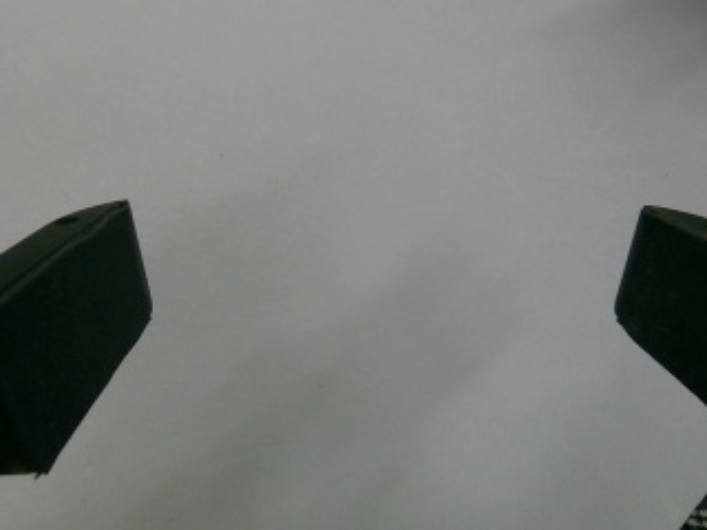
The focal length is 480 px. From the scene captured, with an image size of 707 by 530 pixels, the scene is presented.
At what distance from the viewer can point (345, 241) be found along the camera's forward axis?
18.5 centimetres

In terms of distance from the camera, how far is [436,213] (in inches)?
7.67

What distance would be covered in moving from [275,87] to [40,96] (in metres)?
0.101

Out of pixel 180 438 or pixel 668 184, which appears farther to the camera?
pixel 668 184

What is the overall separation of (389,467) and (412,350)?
0.039 meters

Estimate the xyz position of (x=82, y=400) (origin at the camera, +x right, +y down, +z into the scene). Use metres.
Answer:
(-0.041, 0.021, 0.073)

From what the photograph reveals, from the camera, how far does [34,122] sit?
0.651ft

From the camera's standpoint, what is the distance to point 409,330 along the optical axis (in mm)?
169

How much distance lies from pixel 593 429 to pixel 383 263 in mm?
91

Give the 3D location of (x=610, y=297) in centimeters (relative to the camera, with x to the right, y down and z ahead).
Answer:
(9.9, 1.2, 18.3)

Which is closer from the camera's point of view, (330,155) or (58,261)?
(58,261)

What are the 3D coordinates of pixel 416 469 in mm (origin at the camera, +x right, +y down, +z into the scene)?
(19, 63, 147)

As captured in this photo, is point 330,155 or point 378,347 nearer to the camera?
point 378,347

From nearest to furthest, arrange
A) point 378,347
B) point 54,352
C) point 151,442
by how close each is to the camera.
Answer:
point 54,352
point 151,442
point 378,347

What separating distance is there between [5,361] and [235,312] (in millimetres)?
108

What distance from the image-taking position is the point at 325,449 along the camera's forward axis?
14.7 cm

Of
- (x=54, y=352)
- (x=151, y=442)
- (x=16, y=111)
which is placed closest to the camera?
(x=54, y=352)

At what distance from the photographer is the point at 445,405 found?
0.518ft

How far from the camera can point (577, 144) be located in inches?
8.67

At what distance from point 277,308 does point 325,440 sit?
0.048 meters

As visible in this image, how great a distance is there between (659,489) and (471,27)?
0.745 ft

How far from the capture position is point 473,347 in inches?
6.63

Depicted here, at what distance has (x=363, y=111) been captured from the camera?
0.717ft
